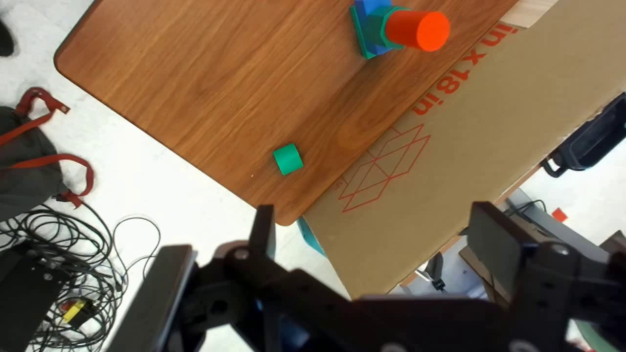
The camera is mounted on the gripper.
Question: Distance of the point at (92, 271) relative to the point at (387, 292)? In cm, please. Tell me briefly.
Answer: Measured in 3D, the distance from the point at (387, 292) to the point at (92, 271) is 124.1 centimetres.

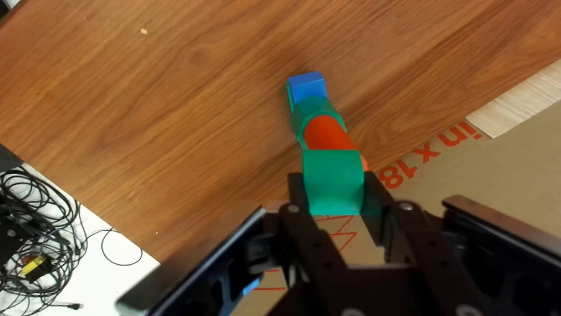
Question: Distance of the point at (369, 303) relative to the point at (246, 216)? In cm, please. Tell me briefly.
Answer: Measured in 3D, the distance from the point at (246, 216) to the point at (369, 303) is 5.5 centimetres.

